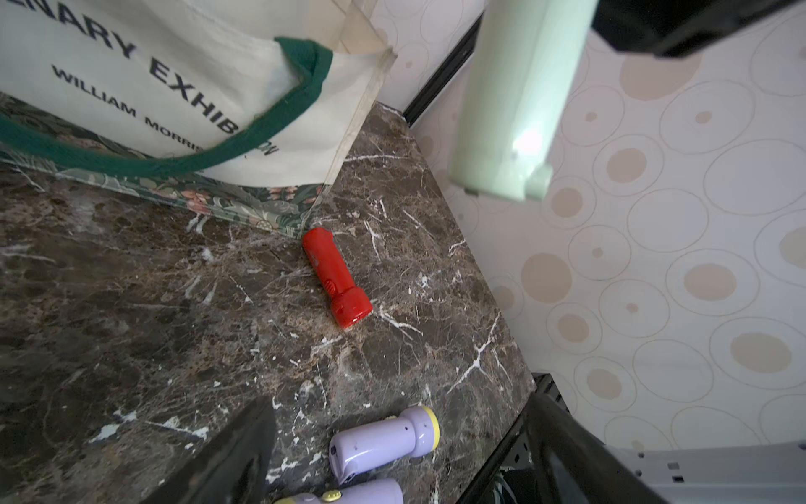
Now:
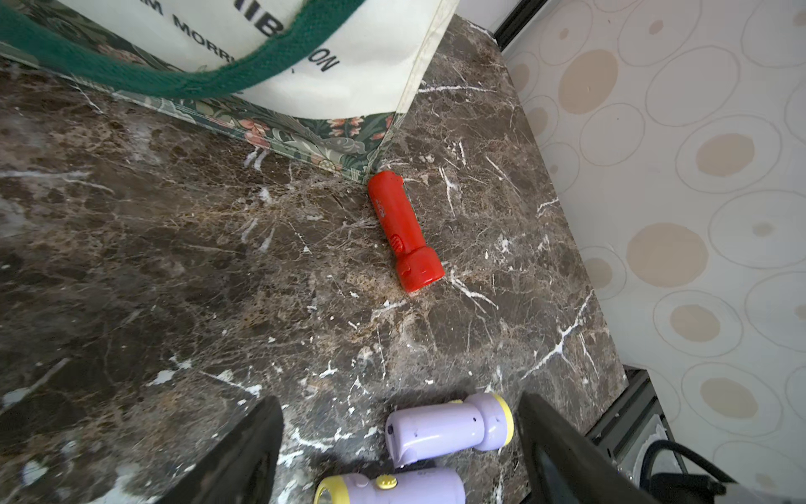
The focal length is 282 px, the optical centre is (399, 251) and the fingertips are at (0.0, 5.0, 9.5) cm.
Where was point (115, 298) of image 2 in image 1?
[56, 361]
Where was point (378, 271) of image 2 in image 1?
[315, 312]
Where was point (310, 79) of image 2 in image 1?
[255, 159]
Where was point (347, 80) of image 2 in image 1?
[285, 160]
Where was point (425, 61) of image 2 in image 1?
[345, 150]
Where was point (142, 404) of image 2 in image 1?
[84, 461]
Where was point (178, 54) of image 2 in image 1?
[142, 142]
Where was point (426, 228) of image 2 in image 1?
[356, 272]
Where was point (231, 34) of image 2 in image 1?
[196, 130]
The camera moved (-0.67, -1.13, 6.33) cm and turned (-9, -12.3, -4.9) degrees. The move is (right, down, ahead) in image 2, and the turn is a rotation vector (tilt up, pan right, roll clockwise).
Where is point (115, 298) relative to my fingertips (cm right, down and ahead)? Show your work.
In image 1: (56, 361)
Lens distortion: small
Without the rotation = (56, 361) rotated by (9, 12.3, 4.9) degrees = (180, 276)
Shift in x = 180 − 115 = 65 px
Pixels from centre = 180 − 399 = -219 px
Depth = (focal length × move right − pixels from centre × move ahead) ÷ shift = (282 × (-0.67) − (-219) × 6.33) ÷ 65 = (-188.94 − (-1386.27)) ÷ 65 = 1197.33 ÷ 65 = 18.4 cm
Right of the camera ≈ -18.5 cm
Down from the camera ≈ 2.8 cm
Offset = (right, down, depth) − fingertips = (-18.5, 2.8, 18.4) − (0.0, 5.0, 9.5) = (-18.5, -2.2, 8.9) cm
Is that point where the fingertips would close? no
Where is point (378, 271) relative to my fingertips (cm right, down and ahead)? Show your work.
In image 1: (315, 312)
Lens distortion: small, but non-square pixels can throw off triangulation
Estimated depth ≈ 29.4 cm
Right of the camera ≈ -2.1 cm
Down from the camera ≈ 1.9 cm
Offset = (right, down, depth) − fingertips = (-2.1, 1.9, 29.4) − (0.0, 5.0, 9.5) = (-2.1, -3.1, 19.9) cm
Is that point where the fingertips would close? no
